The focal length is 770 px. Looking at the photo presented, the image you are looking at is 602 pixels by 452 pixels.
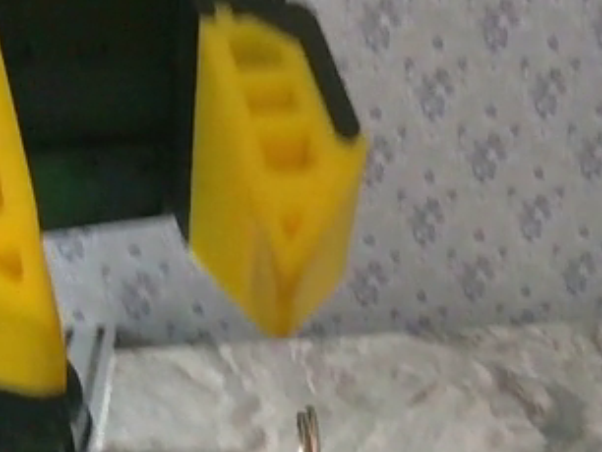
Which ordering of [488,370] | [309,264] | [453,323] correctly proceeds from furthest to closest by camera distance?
[453,323] > [488,370] > [309,264]

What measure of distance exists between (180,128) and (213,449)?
435 mm

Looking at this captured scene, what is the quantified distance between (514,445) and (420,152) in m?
0.301

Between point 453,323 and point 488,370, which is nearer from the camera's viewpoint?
point 488,370

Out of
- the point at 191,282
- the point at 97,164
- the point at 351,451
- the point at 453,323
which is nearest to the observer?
the point at 97,164

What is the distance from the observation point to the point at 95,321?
75.5 cm

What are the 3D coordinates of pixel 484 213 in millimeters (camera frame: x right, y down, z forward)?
(188, -13, 785)

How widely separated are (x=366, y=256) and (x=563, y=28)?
292 mm

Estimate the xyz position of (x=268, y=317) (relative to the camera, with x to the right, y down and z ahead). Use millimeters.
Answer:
(-5, 15, 130)

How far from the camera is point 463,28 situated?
2.364ft

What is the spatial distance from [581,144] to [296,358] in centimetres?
36.2

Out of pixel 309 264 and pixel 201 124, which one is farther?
pixel 201 124

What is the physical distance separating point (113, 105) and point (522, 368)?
0.582 metres

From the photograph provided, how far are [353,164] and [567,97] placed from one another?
681 millimetres

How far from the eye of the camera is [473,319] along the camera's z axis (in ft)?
2.699

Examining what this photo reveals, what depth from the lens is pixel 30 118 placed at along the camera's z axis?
170mm

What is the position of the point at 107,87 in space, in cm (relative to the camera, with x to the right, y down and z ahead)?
(-4.3, -3.1, 17.2)

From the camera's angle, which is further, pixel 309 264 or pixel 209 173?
pixel 209 173

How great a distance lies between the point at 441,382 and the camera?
0.660 metres

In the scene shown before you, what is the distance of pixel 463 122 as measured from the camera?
2.463 ft

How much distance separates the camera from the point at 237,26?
15.2 centimetres

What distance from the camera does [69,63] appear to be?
0.166 m

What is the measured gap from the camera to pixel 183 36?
0.542 feet
